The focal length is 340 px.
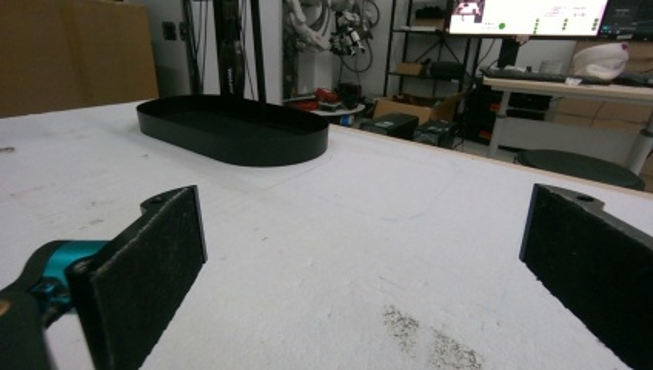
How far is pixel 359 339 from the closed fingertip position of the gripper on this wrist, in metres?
0.082

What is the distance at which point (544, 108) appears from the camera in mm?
2201

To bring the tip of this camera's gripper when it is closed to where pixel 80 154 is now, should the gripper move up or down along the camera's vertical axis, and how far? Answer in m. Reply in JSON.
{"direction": "up", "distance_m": 0.039}

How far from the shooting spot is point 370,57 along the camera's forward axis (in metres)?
3.511

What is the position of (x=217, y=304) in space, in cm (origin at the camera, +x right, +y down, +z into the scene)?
(-5.7, 6.3, 17.6)

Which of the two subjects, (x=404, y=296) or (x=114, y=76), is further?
(x=114, y=76)

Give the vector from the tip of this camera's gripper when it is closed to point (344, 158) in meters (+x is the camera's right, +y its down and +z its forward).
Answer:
(0.012, -0.037, 0.278)

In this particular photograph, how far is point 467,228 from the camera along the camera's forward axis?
0.255 metres

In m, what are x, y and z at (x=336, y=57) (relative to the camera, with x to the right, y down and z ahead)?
(0.113, -1.382, 3.653)

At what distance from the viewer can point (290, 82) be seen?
327.4 cm

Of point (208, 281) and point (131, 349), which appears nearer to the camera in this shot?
point (131, 349)

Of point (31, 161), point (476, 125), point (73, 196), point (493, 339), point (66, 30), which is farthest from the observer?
point (476, 125)

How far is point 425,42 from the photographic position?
3.177m

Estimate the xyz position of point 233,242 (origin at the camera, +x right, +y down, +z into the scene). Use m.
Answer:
(-0.063, 0.040, 0.228)

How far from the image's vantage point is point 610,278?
70 mm

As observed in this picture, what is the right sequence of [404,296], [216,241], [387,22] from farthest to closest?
[387,22]
[216,241]
[404,296]

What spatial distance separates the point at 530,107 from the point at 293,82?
6.781ft

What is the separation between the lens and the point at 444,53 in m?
3.090

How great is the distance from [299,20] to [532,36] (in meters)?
1.946

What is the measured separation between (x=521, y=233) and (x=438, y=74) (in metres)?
2.984

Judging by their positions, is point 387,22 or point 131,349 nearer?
point 131,349

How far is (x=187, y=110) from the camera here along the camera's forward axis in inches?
21.71

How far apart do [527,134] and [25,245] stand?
1936 mm

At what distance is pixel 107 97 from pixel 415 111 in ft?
6.296

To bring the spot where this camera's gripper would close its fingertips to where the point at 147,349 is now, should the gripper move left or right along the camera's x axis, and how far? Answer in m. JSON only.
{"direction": "left", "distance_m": 0.043}

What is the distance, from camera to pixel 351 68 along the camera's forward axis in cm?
364.3

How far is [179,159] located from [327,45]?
9.798 ft
